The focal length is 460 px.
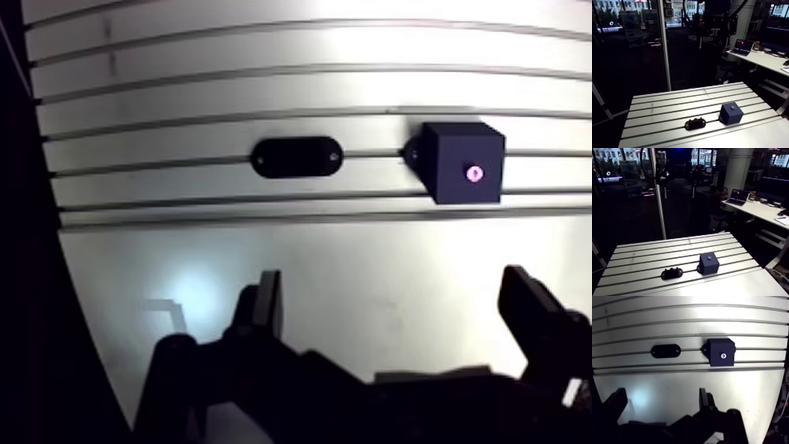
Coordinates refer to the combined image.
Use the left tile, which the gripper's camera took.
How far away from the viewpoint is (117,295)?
59.7 centimetres

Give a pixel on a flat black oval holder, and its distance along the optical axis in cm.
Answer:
[298, 155], 50.2 cm

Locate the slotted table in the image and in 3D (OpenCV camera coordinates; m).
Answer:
(228, 105), at (-0.076, -0.131, 0.497)

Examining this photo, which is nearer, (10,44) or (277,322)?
(277,322)

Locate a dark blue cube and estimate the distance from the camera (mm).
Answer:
(464, 161), 437 mm

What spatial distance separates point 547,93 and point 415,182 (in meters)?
0.20

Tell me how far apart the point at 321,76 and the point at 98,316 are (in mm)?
458

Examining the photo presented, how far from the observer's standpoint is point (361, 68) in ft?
1.57

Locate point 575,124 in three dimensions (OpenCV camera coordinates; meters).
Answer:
(0.347, -0.123, 0.476)

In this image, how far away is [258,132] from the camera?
20.06 inches

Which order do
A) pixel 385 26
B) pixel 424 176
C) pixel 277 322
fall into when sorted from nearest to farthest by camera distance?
pixel 277 322 < pixel 385 26 < pixel 424 176

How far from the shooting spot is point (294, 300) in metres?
0.59

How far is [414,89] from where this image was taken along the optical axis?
0.48 m

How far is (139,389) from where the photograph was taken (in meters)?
0.67

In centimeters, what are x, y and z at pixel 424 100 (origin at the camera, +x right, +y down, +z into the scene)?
(14.2, -13.6, 48.2)

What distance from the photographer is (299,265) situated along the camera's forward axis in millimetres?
566

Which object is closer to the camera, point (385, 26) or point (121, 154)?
point (385, 26)

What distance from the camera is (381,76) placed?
475 mm

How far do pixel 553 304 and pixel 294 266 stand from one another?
445 mm

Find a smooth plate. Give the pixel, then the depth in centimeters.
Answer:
[348, 254], 55.8 centimeters

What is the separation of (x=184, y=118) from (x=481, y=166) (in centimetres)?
33.5
